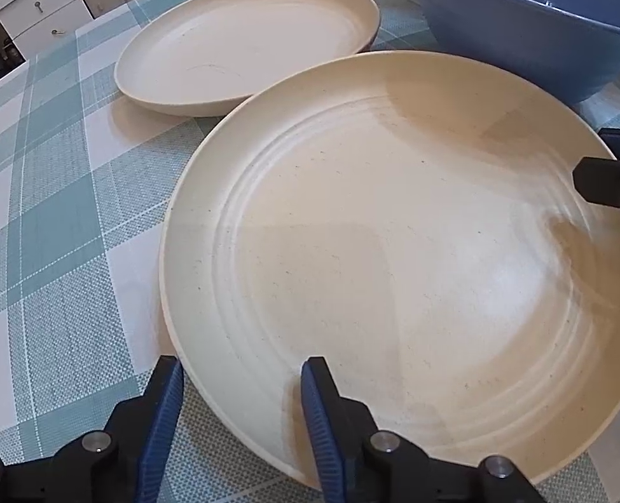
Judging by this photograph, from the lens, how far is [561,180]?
190 mm

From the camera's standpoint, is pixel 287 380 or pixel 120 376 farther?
pixel 120 376

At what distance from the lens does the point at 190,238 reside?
18.0cm

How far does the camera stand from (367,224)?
0.650ft

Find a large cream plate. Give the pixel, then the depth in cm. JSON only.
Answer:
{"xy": [412, 261], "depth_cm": 18.5}

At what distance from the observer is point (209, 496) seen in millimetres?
150

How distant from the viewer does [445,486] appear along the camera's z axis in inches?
2.65

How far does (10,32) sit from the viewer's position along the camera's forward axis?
134.1cm

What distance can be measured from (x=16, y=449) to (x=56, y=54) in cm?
55.5

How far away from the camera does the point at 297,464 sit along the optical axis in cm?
11.3

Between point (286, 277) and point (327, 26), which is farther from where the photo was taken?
point (327, 26)

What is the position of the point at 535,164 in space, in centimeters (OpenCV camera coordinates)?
(13.7, -5.1, 20.1)

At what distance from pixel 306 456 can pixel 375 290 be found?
0.085m

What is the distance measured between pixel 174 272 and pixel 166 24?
0.339 metres

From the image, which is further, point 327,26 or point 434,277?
point 327,26

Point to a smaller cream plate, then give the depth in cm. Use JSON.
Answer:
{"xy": [247, 42], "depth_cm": 33.7}

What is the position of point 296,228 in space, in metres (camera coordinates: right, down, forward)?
(-0.007, -0.012, 0.199)

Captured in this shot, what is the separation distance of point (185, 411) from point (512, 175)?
0.726 ft

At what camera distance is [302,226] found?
0.199 meters

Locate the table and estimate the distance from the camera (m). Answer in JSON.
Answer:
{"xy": [11, 261], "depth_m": 0.239}
